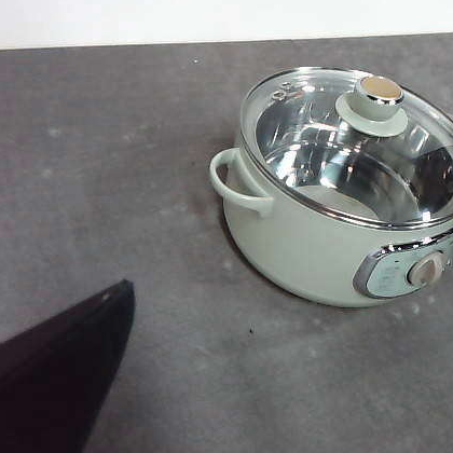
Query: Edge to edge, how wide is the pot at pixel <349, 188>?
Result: My estimate is 0.218 metres.
